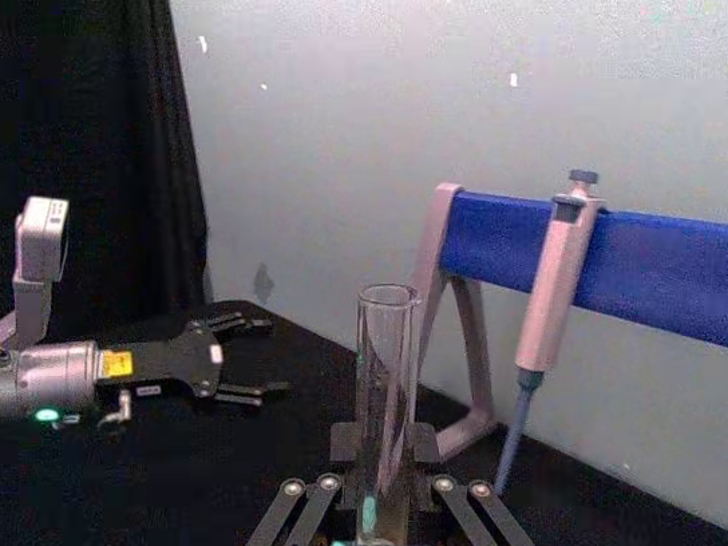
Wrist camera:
### Locate a test tube with one point.
(387, 379)

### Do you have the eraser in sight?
No

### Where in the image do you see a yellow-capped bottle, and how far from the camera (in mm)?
No yellow-capped bottle in this image

